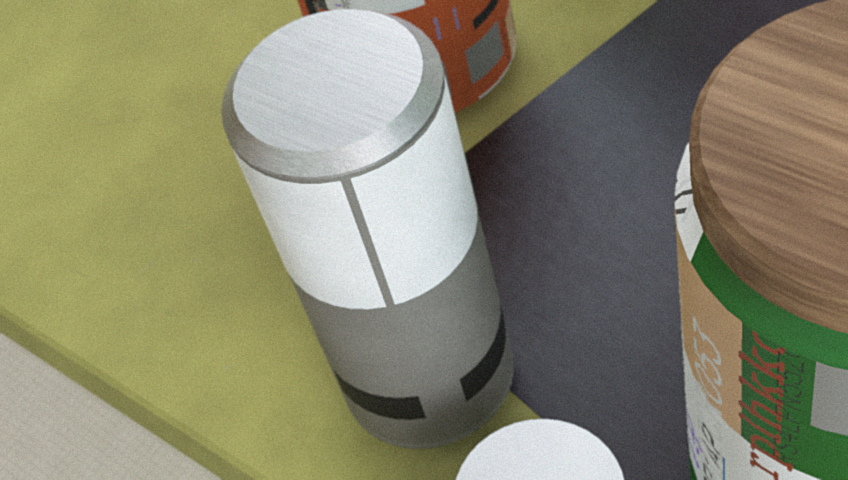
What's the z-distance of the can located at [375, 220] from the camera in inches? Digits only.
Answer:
12.2
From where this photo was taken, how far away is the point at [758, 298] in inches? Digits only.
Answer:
10.1
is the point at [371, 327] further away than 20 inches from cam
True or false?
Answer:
false
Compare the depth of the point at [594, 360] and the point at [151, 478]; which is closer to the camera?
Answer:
point at [594, 360]
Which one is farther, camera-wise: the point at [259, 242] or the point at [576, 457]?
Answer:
point at [259, 242]
